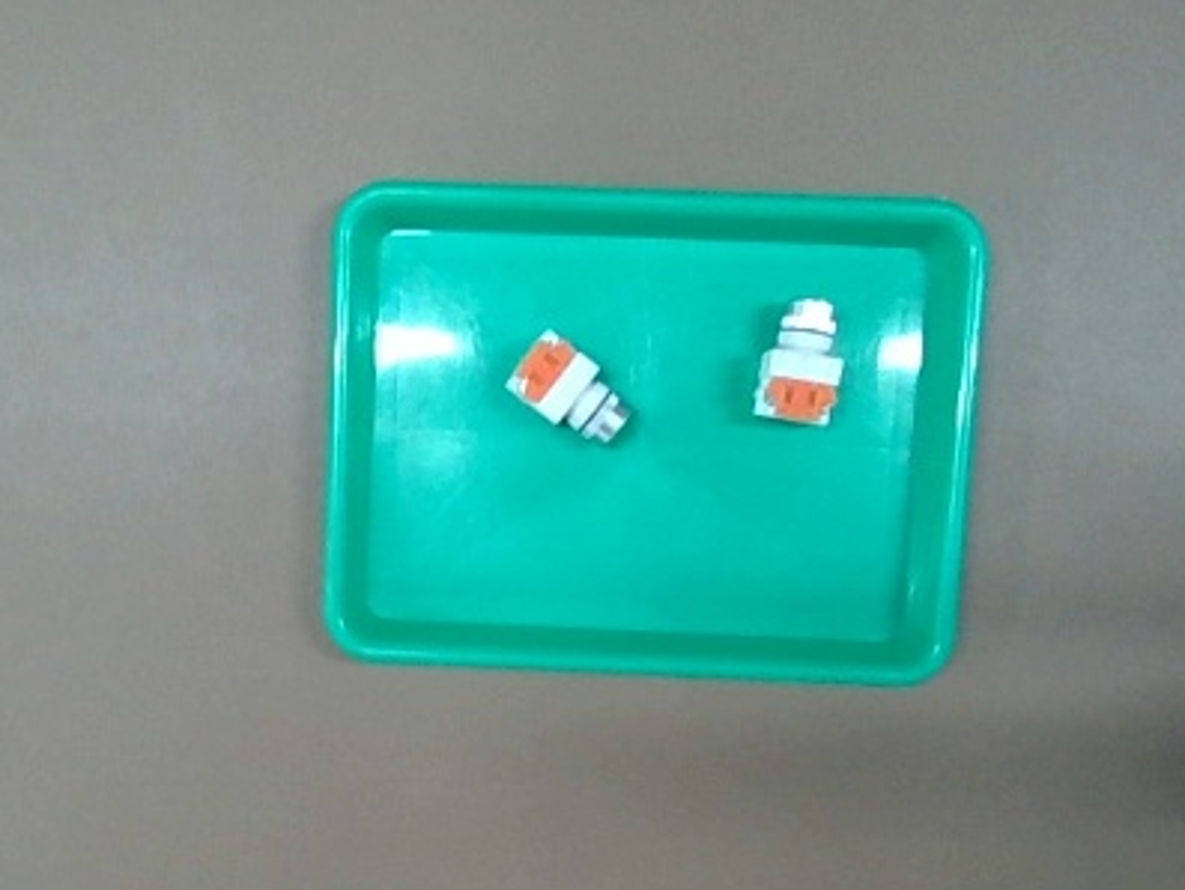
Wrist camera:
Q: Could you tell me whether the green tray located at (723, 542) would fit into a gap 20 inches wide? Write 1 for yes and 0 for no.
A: 1
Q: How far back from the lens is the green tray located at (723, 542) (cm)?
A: 63.9
